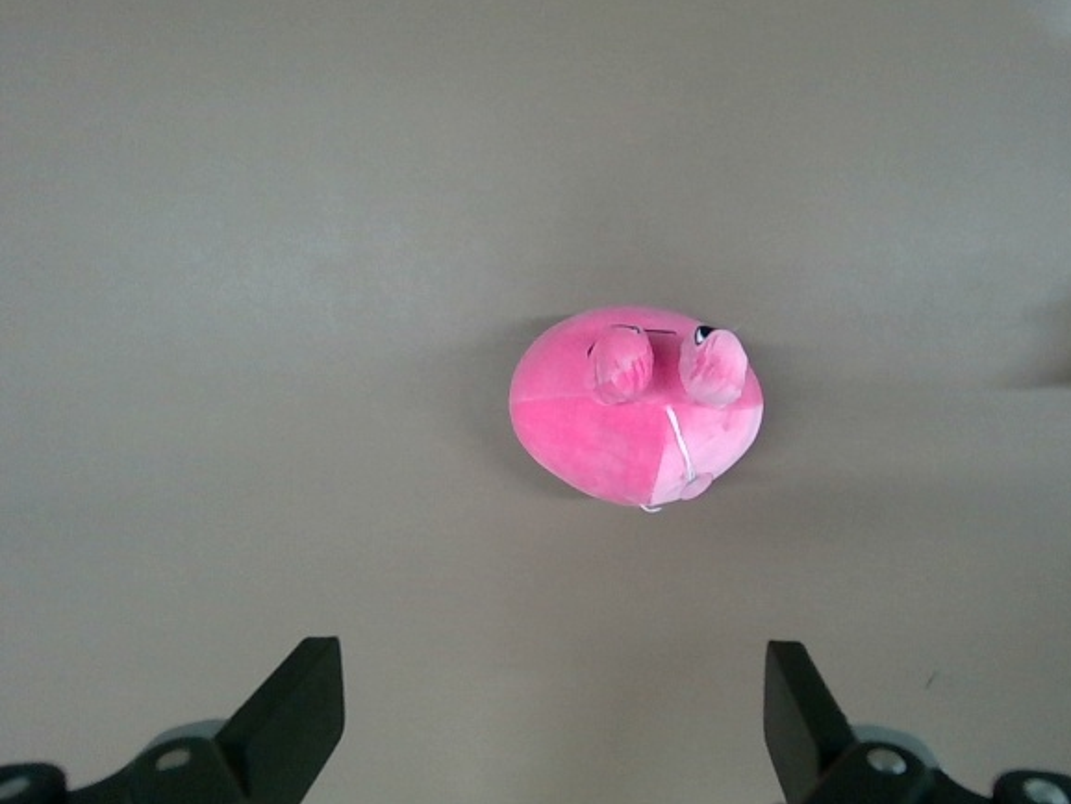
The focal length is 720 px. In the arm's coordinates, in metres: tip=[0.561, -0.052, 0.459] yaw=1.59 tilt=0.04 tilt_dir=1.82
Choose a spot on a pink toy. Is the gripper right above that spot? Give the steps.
Pink toy: pixel (636, 410)
Going straight down, the gripper lands at: (564, 459)
Gap right in the picture ≈ 0.050 m
Gap up in the picture ≈ 0.038 m
Picture right, in the arm's axes = (cos(yaw), sin(yaw)) = (cos(1.59), sin(1.59)) = (-0.019, 1.000)
Picture up, in the arm's axes = (-sin(yaw), cos(yaw)) = (-1.000, -0.019)
Move = gap right × picture right + gap up × picture up = 0.050 × (-0.019, 1.000) + 0.038 × (-1.000, -0.019) = (-0.039, 0.049) m
New position = tip + move = (0.561, -0.052) + (-0.039, 0.049) = (0.522, -0.003) m
Length of the move = √((-0.039)² + 0.049²) = 0.063 m
Lined up (within 0.02 m)? 0.063 ≥ 0.02, so no
